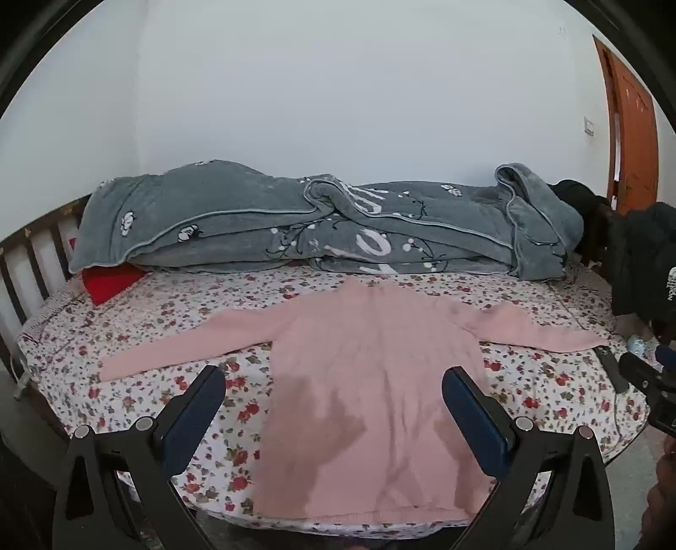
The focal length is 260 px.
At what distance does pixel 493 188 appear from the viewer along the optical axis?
840mm

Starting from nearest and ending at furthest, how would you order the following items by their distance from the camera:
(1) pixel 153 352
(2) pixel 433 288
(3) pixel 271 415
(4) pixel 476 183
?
1. (3) pixel 271 415
2. (1) pixel 153 352
3. (2) pixel 433 288
4. (4) pixel 476 183

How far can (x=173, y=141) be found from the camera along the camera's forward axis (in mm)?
826

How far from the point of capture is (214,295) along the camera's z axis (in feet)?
1.995

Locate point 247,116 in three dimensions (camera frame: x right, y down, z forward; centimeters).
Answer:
(-33.4, -68.4, 79.3)

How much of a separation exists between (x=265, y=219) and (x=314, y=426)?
530 mm

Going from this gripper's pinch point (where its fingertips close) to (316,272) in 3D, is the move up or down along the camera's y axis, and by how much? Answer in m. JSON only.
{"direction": "up", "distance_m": 0.093}

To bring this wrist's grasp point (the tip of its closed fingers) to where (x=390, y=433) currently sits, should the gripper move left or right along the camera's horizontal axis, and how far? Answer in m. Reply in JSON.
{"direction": "right", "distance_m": 0.071}

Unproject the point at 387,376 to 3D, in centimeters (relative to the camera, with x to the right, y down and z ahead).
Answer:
(8.0, 12.2, 36.7)

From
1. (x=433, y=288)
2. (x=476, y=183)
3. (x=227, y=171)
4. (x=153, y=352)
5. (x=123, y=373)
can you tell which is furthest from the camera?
(x=476, y=183)

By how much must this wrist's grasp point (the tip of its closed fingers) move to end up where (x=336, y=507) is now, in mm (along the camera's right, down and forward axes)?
(4, 219, 101)

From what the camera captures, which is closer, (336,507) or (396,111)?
(336,507)

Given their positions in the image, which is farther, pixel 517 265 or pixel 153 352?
pixel 517 265

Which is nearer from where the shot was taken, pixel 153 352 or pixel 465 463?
pixel 465 463

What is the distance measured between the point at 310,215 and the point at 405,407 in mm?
547

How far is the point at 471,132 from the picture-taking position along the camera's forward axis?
0.778 metres

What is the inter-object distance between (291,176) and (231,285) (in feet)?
1.664

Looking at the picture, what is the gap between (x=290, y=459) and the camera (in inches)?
10.73

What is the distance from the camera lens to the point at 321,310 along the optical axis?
1.764 ft

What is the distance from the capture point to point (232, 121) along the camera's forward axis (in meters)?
0.799

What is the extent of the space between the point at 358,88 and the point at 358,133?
188 mm

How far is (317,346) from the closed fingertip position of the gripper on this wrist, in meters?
0.321

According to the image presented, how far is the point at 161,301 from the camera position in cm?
58.3

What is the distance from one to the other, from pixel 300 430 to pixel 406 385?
0.161 meters

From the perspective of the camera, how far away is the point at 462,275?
67.6 centimetres

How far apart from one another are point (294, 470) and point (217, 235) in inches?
23.33

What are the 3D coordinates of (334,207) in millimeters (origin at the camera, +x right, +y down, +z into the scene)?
(2, -244, 707)
